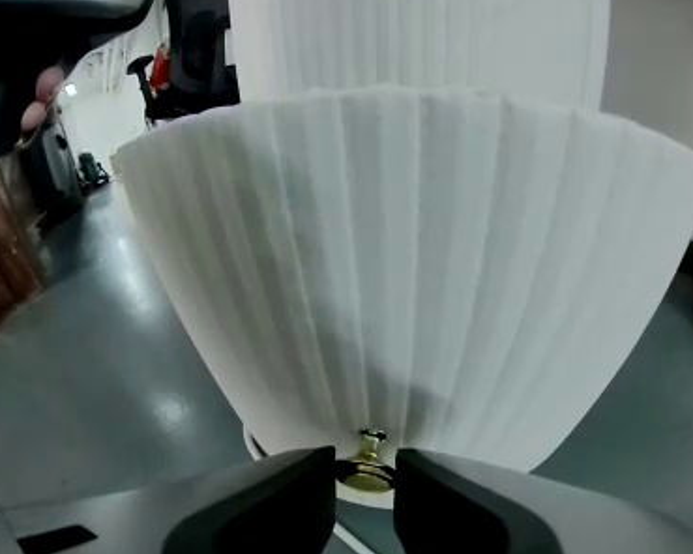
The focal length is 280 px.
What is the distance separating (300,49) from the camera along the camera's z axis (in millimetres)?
160

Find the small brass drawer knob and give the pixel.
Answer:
(369,461)

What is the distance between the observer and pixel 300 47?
16.0cm

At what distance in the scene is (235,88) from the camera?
97.3cm

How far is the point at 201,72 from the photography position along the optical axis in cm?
90.4
